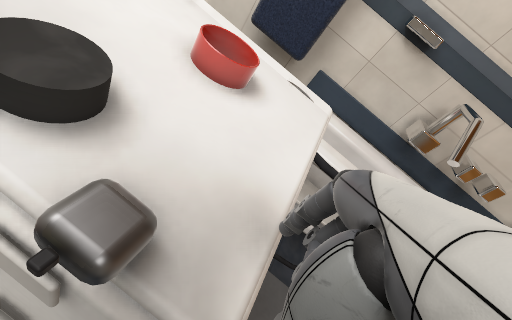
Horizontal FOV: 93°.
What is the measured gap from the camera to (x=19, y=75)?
164 mm

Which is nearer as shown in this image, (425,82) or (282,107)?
(282,107)

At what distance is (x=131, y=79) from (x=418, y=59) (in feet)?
3.907

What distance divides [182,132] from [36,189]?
13.0 centimetres

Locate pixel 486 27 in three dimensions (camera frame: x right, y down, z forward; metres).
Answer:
(0.868, -0.499, 0.924)

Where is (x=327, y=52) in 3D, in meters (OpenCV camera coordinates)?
(0.341, -0.513, 1.172)

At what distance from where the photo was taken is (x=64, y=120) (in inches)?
7.71

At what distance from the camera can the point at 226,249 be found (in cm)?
20.5

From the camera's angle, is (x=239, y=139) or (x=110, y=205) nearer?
(x=110, y=205)

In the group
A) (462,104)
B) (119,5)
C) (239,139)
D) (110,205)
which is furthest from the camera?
(462,104)

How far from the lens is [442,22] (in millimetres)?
959

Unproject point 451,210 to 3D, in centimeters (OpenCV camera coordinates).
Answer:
(5.4, 1.4, 6.8)

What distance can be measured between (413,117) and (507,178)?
0.508m

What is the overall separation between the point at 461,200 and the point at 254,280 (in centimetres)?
148.8

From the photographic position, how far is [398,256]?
0.213 feet

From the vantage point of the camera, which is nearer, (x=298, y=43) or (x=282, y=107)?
(x=282, y=107)

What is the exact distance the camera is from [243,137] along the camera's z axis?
313mm

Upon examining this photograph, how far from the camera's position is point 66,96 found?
181 millimetres

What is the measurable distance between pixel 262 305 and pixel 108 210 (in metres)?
1.132

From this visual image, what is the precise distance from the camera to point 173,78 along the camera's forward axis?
31.2 centimetres

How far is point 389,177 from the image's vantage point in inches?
4.08

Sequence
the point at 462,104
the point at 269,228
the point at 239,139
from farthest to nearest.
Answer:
the point at 462,104 → the point at 239,139 → the point at 269,228

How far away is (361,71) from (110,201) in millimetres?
1247
